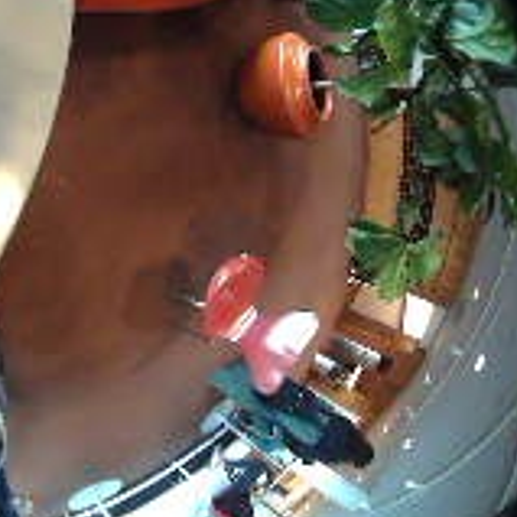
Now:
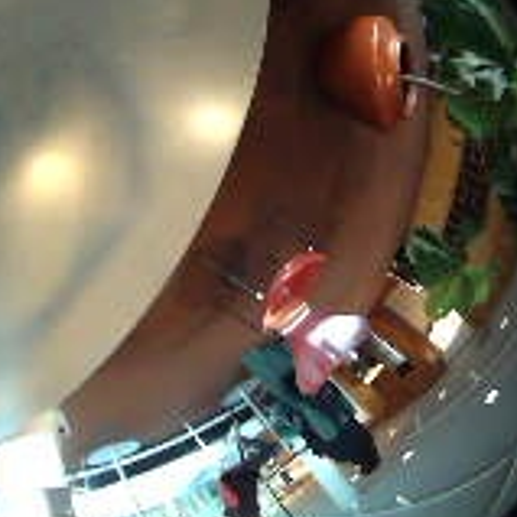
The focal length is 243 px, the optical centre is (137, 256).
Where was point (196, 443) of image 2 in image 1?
[181, 475]
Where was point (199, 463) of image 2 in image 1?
[188, 494]
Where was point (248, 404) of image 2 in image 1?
[229, 428]
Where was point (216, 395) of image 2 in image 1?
[191, 421]
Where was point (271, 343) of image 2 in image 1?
[236, 357]
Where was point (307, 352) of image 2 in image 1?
[264, 356]
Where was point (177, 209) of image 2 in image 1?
[10, 166]
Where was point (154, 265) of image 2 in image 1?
[2, 201]
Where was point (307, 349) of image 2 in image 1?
[264, 353]
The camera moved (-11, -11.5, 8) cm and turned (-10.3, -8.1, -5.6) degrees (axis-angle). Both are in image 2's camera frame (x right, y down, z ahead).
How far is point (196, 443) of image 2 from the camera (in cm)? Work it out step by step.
Match in image 1: (181, 475)
Lens distortion: too large to triangulate
Depth by eye ≈ 259.2 cm
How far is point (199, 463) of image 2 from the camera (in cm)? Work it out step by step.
Match in image 1: (188, 494)
Lens distortion: too large to triangulate
Depth by eye ≈ 247.9 cm
